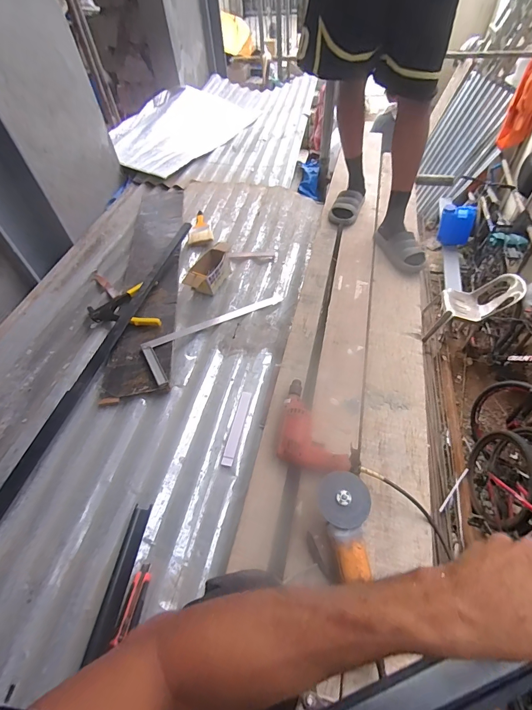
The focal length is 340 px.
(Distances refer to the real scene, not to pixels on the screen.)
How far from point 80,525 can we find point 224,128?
236.7 centimetres

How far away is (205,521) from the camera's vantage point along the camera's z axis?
2.565 ft

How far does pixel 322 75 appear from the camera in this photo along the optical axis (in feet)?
3.850

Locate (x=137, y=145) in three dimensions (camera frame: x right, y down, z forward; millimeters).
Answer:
(-804, -1304, 2137)

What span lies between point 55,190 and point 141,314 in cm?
79.6

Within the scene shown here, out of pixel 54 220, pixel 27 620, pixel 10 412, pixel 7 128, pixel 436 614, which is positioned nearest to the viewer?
pixel 436 614

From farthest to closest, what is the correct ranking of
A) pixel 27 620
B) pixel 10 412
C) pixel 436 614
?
pixel 10 412 → pixel 27 620 → pixel 436 614

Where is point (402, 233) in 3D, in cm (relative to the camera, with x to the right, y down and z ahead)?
(49.7, -44.1, 124.6)

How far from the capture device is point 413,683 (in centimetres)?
25.2

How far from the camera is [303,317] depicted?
3.700 ft

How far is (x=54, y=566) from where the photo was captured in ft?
2.402

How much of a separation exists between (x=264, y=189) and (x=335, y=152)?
0.425m

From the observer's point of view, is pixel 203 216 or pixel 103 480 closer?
pixel 103 480

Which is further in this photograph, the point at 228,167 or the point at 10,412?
the point at 228,167

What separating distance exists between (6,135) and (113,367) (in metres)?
0.985

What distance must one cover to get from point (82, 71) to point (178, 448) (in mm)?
1802

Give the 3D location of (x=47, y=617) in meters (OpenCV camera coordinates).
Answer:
(-0.436, 0.522, 0.682)

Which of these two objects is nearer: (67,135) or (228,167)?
(67,135)

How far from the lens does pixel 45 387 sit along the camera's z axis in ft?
3.489

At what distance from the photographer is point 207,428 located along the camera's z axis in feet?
3.018

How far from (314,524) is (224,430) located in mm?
330

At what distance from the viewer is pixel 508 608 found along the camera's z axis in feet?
0.738

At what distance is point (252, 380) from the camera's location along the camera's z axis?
1.038 m
